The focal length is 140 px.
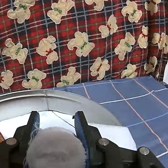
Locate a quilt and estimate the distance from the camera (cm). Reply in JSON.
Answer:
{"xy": [18, 10], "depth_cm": 28.4}

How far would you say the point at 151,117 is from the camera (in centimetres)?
27.8

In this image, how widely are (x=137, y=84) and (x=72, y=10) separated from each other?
0.29m

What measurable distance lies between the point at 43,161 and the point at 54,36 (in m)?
0.34

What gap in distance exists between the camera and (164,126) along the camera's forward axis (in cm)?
24.7

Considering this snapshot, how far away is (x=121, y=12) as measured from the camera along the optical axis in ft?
1.21

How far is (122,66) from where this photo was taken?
17.43 inches

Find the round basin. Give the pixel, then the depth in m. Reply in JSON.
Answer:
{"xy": [14, 99], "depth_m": 0.244}

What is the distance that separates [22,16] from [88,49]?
0.20 metres

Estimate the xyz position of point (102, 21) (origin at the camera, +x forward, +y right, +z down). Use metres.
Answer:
(0.357, 0.059, -0.173)

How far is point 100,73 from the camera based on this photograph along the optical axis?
431mm

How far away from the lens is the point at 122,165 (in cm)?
6.1

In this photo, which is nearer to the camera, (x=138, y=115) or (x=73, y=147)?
(x=73, y=147)

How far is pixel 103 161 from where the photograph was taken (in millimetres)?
68

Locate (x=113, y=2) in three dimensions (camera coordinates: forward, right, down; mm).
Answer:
(337, 94, -225)

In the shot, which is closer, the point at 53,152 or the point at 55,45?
the point at 53,152

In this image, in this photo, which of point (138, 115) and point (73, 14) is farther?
point (73, 14)

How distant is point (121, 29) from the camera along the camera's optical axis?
389mm

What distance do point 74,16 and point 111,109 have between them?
25.5cm
